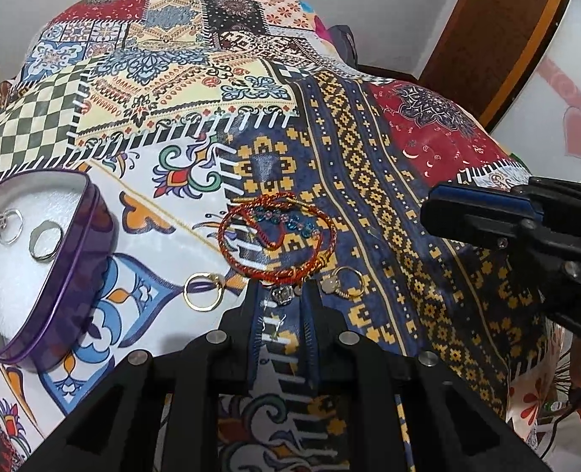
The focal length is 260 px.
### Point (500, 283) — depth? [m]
0.135 m.

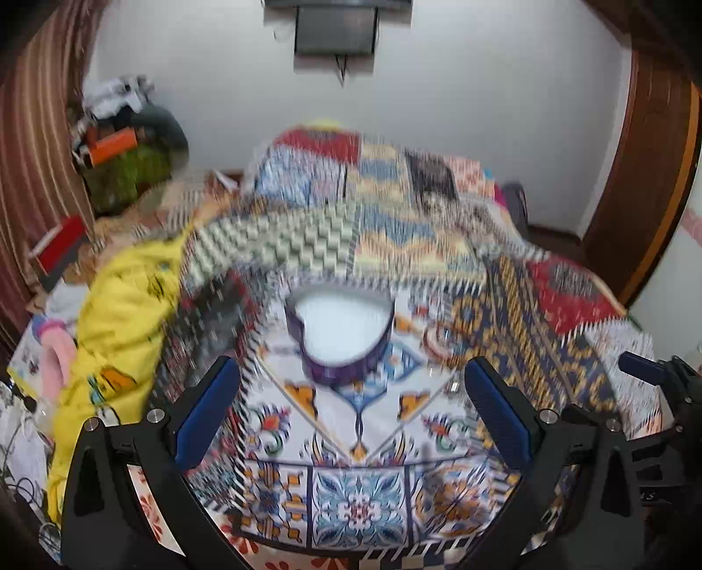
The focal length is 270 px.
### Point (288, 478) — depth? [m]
0.151 m.

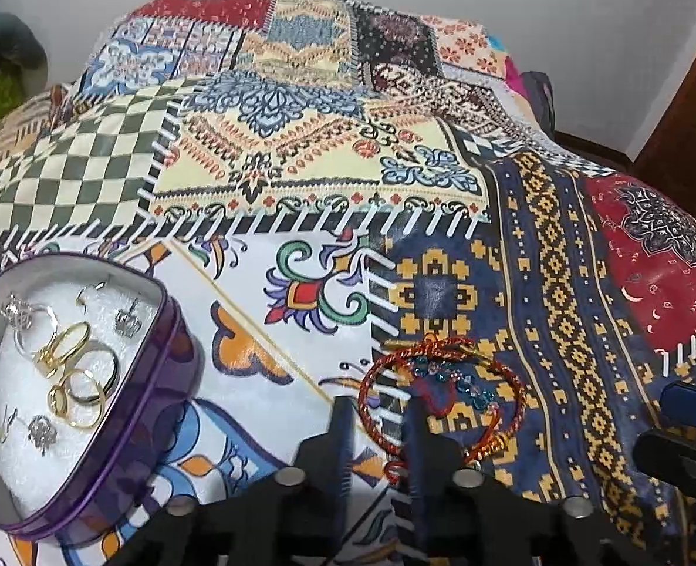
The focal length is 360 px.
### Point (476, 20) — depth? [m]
1.087 m.

